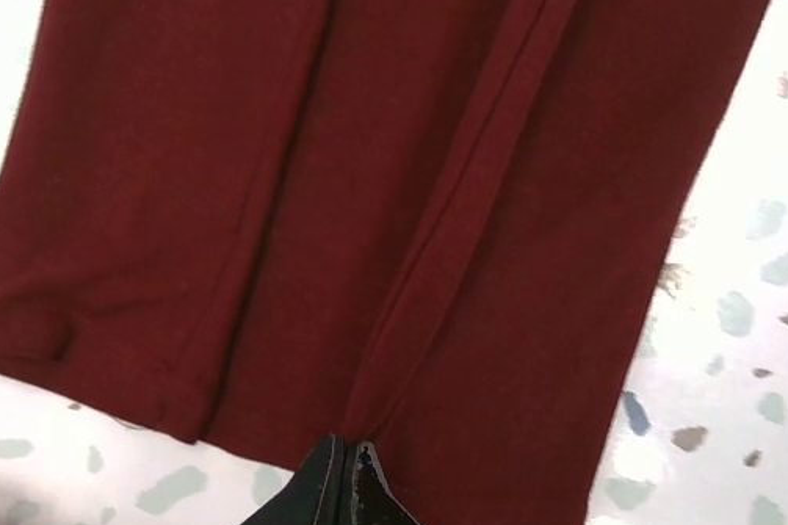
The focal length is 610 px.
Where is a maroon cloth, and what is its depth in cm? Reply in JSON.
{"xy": [304, 204], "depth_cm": 22.1}
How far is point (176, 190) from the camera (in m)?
0.224
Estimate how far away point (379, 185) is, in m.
0.216
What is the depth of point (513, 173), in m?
0.208
